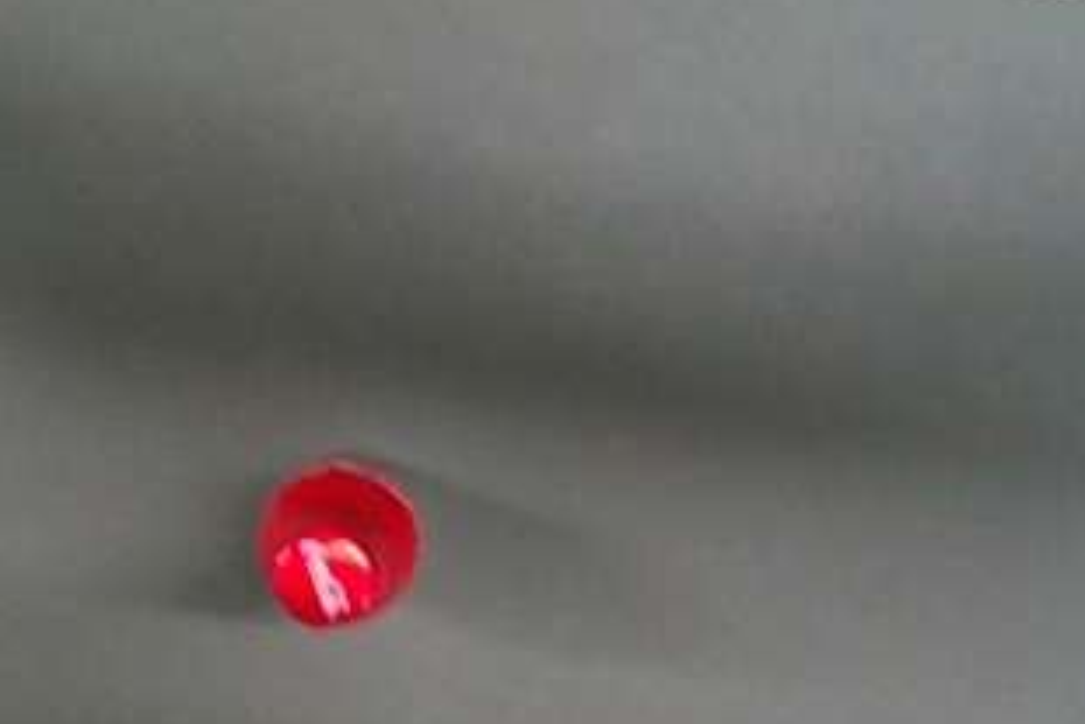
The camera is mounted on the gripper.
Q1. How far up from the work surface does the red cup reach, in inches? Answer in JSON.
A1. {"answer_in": 7.1}

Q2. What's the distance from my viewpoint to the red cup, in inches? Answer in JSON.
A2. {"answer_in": 13.8}

